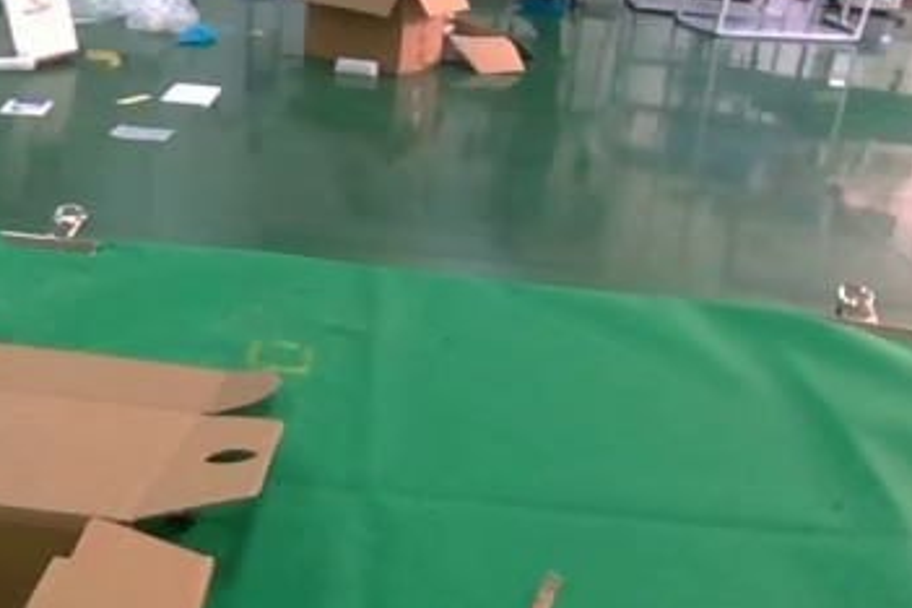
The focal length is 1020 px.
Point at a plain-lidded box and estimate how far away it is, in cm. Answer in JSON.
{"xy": [388, 22], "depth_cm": 421.6}
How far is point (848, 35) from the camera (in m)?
5.139
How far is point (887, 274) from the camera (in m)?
2.724
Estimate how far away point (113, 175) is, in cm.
317.7
